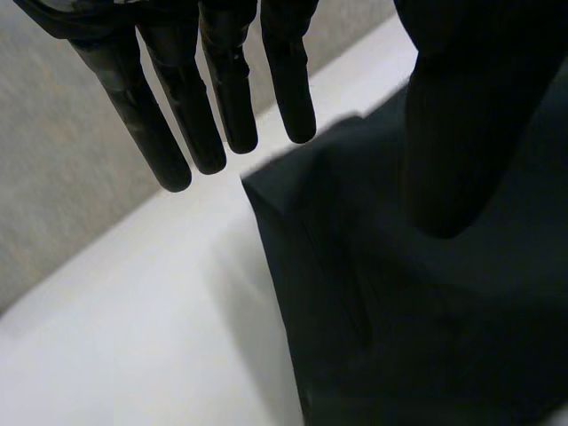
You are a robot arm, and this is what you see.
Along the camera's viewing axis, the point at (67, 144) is 0.48 metres out.
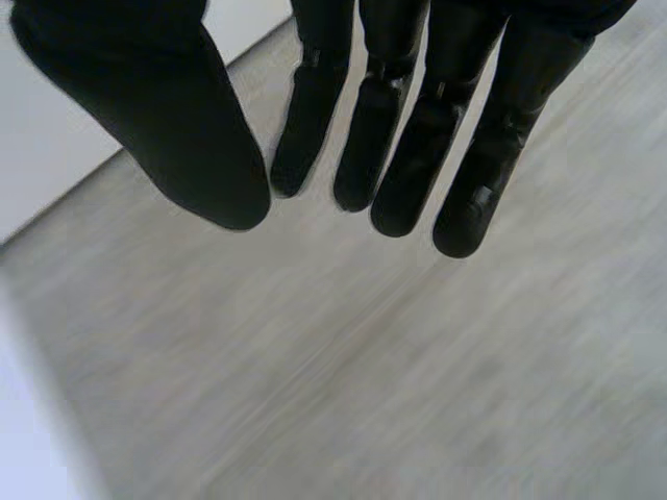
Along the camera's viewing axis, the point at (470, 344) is 0.50 metres out.
